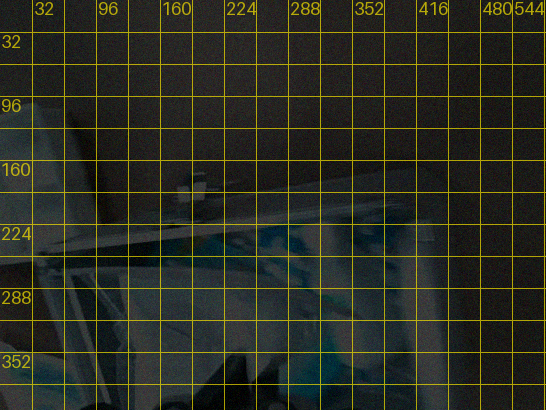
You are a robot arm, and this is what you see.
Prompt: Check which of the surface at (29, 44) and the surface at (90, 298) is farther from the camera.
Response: surface at (29, 44)

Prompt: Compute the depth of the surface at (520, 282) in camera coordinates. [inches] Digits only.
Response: 10.3

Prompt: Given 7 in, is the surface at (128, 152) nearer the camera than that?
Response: Nope

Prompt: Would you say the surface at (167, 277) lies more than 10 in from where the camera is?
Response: Nope

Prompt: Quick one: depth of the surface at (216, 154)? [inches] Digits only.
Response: 13.3

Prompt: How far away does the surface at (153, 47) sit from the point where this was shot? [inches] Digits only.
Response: 13.5

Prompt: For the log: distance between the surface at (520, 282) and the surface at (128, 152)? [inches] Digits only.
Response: 12.8

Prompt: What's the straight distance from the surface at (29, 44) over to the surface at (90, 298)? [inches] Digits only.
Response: 10.4

